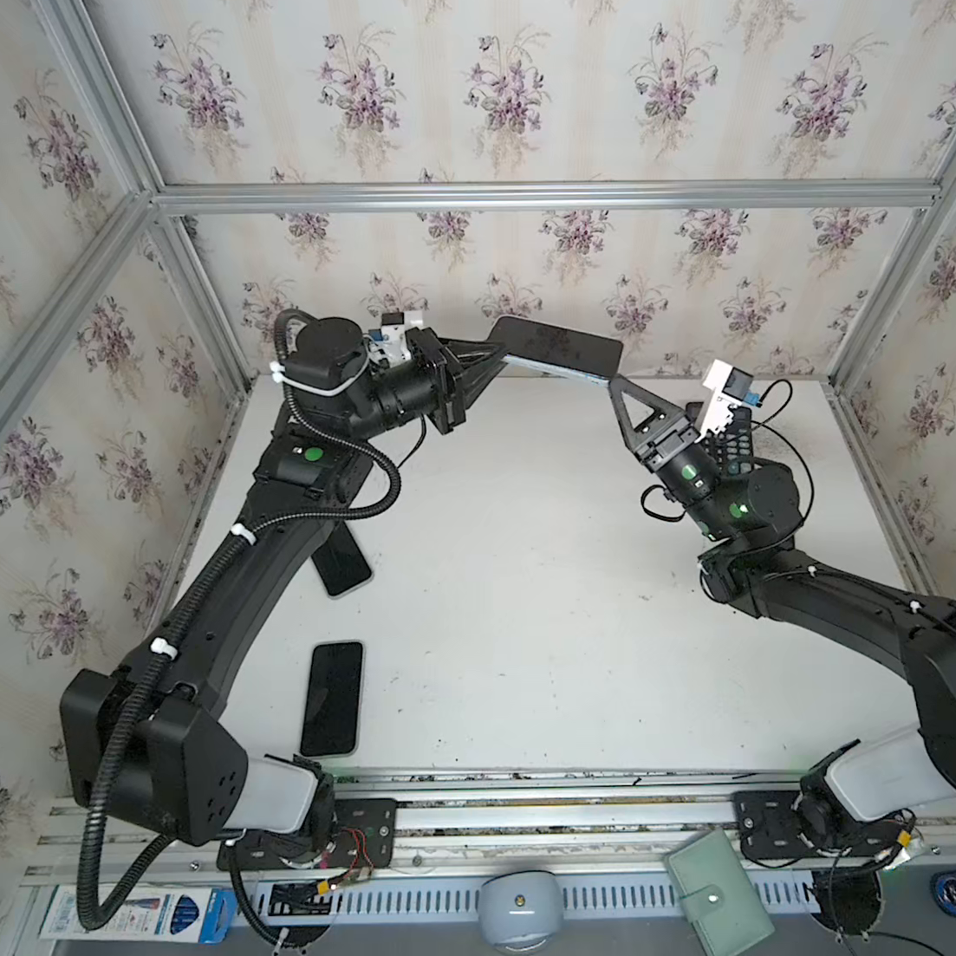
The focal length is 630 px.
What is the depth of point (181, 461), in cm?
106.9
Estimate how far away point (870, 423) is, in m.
1.218
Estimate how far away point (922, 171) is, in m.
0.984
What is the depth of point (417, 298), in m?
1.168
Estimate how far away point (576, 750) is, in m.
0.806
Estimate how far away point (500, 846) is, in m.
0.736
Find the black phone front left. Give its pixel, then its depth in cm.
(331, 711), 82.0 cm
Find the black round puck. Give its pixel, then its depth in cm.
(848, 900), 70.9 cm
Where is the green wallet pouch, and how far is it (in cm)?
(714, 887), 70.0 cm
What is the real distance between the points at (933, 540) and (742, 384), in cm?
61.8
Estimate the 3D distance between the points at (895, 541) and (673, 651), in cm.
44.4
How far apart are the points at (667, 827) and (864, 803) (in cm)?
24.3
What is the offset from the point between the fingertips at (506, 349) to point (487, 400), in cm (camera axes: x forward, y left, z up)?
-1.4, 2.0, -5.6
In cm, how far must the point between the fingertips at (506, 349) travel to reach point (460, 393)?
8.3
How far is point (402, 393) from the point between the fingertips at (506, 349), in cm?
13.3
